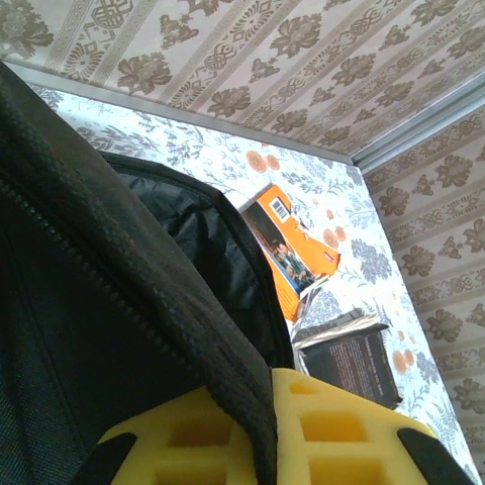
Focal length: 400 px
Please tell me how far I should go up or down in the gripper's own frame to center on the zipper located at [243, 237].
Move the gripper 0.060 m down.
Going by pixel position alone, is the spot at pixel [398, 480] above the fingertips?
No.
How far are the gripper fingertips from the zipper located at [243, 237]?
0.221 m in a straight line.
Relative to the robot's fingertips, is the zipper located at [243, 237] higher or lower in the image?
In the image, the zipper located at [243, 237] appears higher than the robot's fingertips.
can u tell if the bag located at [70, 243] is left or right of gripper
Going by the photo, left.
